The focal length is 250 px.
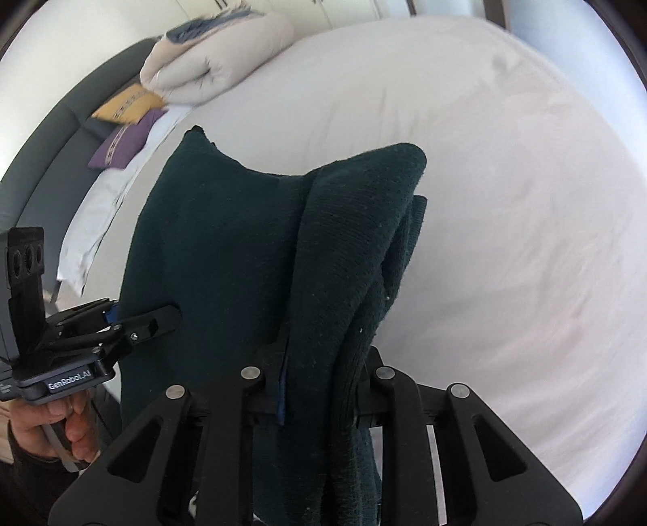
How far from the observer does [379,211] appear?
86 millimetres

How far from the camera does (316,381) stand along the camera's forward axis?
0.274 feet

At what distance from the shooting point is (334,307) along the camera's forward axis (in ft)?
0.287

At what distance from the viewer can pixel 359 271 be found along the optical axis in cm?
8.7

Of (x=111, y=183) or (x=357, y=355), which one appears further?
(x=111, y=183)

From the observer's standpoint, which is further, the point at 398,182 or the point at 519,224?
the point at 519,224

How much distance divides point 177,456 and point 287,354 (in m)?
0.056

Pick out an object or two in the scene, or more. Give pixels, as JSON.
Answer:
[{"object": "puffy folded duvet", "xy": [210, 61]}]

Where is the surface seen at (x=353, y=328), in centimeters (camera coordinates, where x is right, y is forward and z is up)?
(1.3, 8.7, -2.3)

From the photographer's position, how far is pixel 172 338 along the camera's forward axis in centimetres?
17.9

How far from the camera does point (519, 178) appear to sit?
209 mm

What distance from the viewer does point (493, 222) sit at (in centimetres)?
20.3

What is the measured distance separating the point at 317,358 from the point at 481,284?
0.177 metres

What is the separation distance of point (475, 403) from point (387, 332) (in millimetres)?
143

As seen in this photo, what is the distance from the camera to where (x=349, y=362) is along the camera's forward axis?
0.082 meters

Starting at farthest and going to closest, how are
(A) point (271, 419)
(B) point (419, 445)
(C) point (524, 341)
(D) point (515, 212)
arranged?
(D) point (515, 212) → (C) point (524, 341) → (A) point (271, 419) → (B) point (419, 445)

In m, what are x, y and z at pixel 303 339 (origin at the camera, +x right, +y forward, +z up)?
(-0.005, 0.089, -0.028)

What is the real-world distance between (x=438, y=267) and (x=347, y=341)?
0.528 ft
